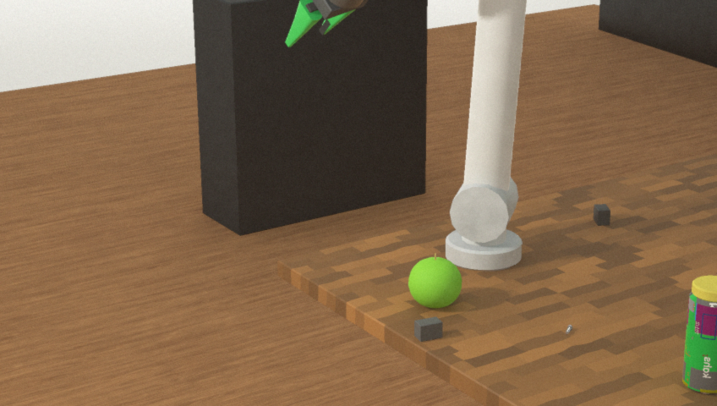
Along the viewing direction, how far away is the spot at pixel (314, 85)? Use feet. Roughly 14.3 feet
Camera distance of the spot at pixel (303, 23)? Use feet. Roughly 6.7 feet
Need the camera-distance difference: the spot at pixel (668, 83) minus the block at (428, 329). Use feet. Roughly 14.3 feet
